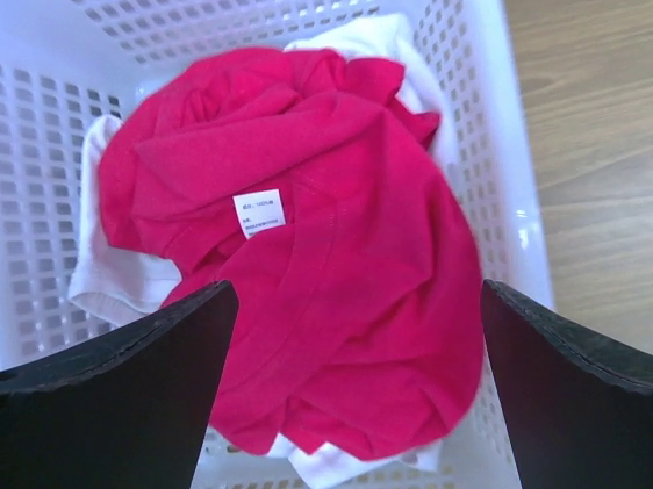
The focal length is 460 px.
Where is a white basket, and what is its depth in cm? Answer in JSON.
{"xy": [488, 141], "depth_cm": 19.3}
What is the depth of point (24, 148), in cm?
24.0
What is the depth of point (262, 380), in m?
0.239
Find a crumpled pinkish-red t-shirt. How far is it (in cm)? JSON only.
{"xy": [313, 244], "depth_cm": 23.7}
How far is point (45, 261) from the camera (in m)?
0.242
